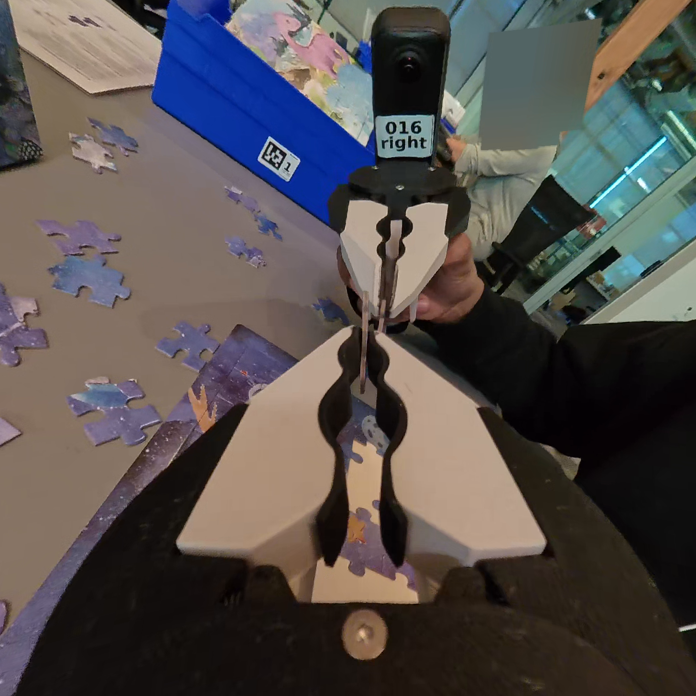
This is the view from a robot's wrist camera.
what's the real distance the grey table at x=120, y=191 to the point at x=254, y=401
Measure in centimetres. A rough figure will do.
28 cm

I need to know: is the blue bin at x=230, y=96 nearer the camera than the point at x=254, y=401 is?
no

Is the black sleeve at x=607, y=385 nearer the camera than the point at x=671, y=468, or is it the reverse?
the point at x=671, y=468

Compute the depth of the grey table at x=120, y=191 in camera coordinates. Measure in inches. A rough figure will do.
12 in

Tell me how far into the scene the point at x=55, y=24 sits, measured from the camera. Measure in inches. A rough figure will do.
16 in

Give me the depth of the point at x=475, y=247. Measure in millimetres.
1899 mm

